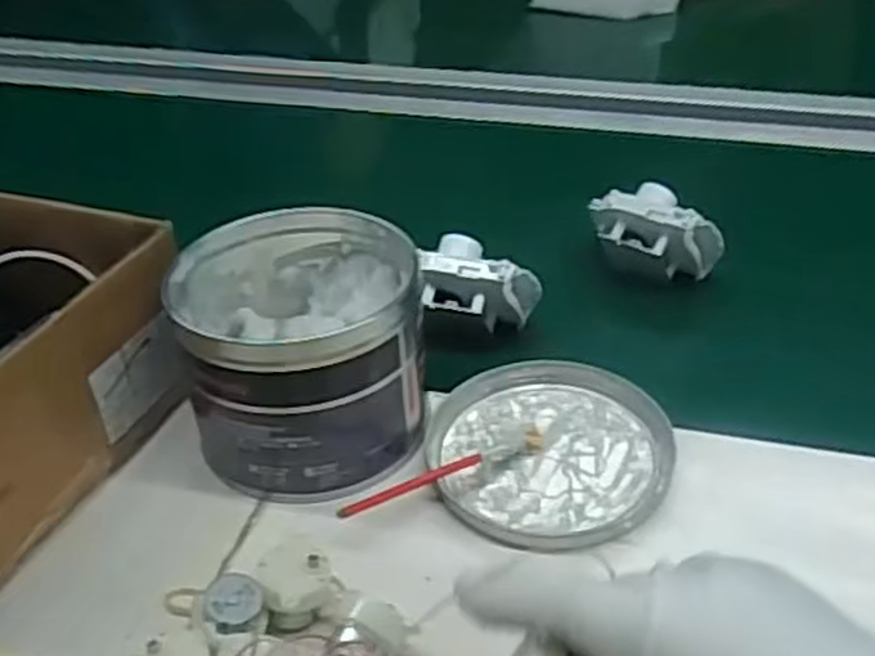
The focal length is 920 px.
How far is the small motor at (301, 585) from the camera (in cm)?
41.3
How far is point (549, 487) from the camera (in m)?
0.489
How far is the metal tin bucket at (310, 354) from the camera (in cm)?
50.1
